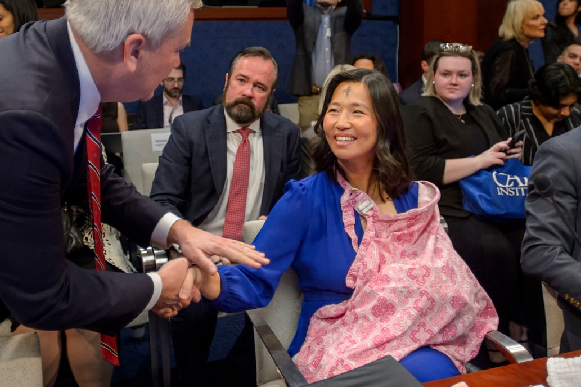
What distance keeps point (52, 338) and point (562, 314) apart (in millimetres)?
1648

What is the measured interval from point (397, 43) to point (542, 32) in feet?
7.42

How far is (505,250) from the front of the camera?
2.83 meters

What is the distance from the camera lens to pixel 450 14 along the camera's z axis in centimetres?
608

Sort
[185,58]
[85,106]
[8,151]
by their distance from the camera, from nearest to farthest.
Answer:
[8,151] < [85,106] < [185,58]

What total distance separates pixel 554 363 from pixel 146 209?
1.06 meters

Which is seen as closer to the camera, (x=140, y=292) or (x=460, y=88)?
(x=140, y=292)

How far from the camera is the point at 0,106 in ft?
3.33

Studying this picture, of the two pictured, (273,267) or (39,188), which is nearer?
(39,188)

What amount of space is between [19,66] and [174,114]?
3.79 meters

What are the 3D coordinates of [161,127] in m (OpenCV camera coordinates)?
(-0.99, -0.51, 4.74)

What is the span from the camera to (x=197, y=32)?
19.8 feet

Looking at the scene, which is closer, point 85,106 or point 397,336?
point 85,106

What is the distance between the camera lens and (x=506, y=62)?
4.26 m

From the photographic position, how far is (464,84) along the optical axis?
3.08 m

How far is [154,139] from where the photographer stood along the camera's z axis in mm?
3400

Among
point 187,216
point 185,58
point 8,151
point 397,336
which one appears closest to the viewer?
point 8,151

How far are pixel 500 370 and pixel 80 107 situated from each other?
966 millimetres

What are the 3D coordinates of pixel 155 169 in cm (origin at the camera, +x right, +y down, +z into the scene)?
(-65, -12, 296)

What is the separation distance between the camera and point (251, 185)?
277cm

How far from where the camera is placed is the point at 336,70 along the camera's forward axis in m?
3.51

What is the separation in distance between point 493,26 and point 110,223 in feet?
19.0

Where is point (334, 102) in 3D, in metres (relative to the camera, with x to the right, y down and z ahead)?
(0.14, -0.28, 1.86)
